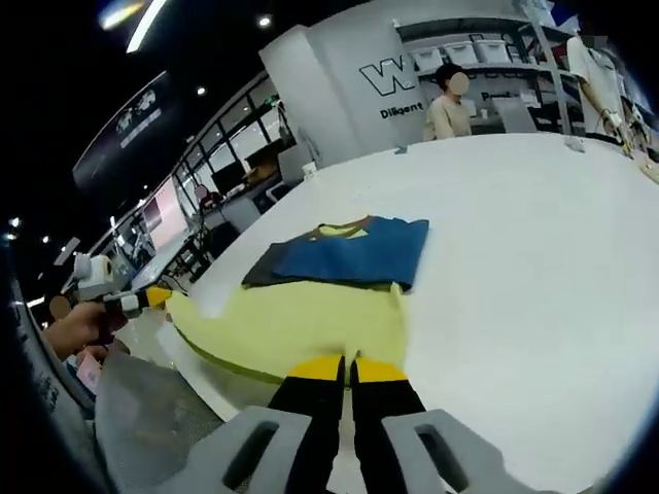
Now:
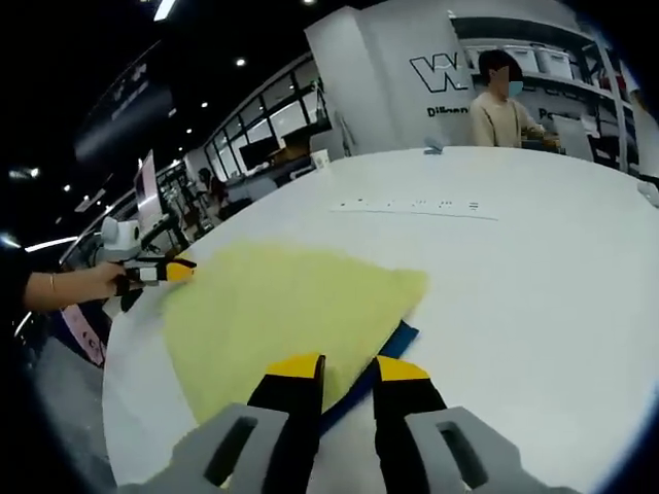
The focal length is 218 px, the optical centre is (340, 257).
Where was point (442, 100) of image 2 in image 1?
[392, 101]
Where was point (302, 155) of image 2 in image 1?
[273, 173]
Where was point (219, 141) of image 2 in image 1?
[181, 173]
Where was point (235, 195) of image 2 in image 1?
[212, 221]
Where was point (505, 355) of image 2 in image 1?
[472, 225]
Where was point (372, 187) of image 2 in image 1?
[370, 183]
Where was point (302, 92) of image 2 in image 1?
[259, 112]
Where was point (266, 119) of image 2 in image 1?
[225, 144]
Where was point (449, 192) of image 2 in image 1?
[423, 177]
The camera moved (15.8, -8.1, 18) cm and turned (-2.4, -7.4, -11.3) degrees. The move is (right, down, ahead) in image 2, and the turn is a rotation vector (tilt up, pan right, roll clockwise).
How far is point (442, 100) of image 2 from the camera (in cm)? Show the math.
In image 1: (392, 101)
Lens distortion: too large to triangulate
Estimated depth ≈ 171.2 cm
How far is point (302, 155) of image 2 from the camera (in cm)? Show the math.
In image 1: (273, 173)
Lens distortion: too large to triangulate
Estimated depth ≈ 219.5 cm
